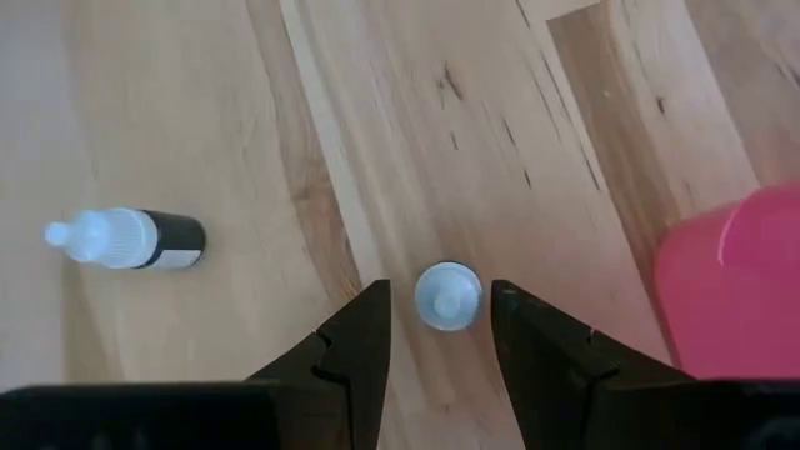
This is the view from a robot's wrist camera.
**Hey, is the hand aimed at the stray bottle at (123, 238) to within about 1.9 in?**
No.

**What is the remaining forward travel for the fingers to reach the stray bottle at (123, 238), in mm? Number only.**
8

